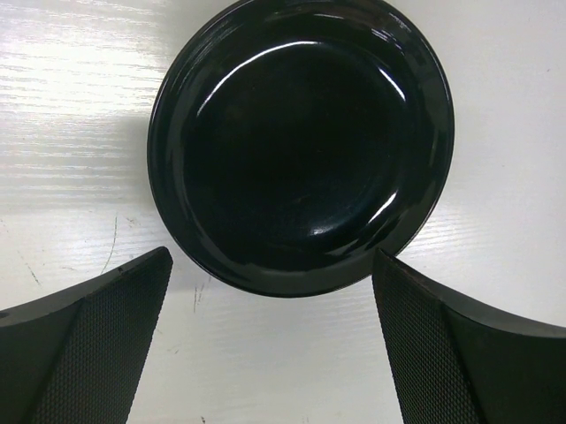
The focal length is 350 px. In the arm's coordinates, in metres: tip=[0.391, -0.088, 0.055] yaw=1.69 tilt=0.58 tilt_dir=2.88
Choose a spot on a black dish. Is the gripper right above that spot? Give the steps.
Black dish: pixel (299, 146)
Going straight down, the gripper lands at: (257, 227)
Offset right in the image ≈ 0.022 m
Offset up in the image ≈ 0.041 m
Image right, in the arm's axes = (cos(yaw), sin(yaw)) = (cos(1.69), sin(1.69)) = (-0.119, 0.993)
Image up, in the arm's axes = (-sin(yaw), cos(yaw)) = (-0.993, -0.119)
Move = offset right * image right + offset up * image up = 0.022 * (-0.119, 0.993) + 0.041 * (-0.993, -0.119) = (-0.043, 0.017) m
New position = tip + move = (0.391, -0.088) + (-0.043, 0.017) = (0.348, -0.071) m
Distance to move = sqrt((-0.043)^2 + 0.017^2) = 0.046 m
Lined up (within 0.02 m)? 0.046 >= 0.02, so no
